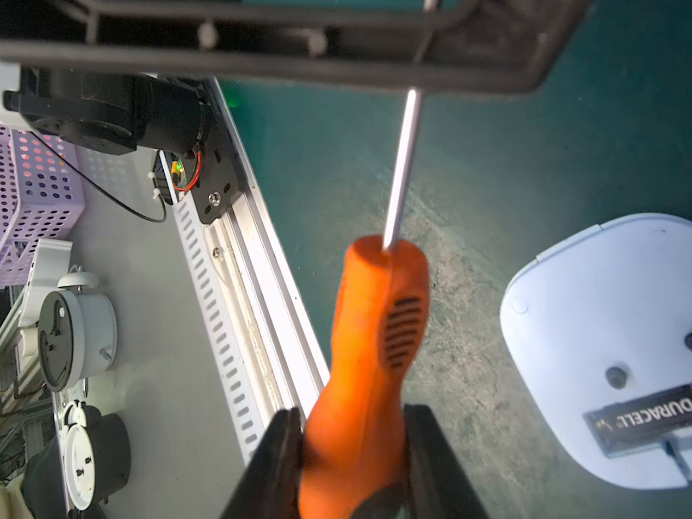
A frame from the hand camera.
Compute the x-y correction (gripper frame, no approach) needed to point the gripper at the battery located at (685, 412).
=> 12.4 cm right; 3.2 cm down
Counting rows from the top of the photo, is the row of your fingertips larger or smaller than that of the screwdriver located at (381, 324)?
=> larger
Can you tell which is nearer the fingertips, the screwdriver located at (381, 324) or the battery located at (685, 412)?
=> screwdriver
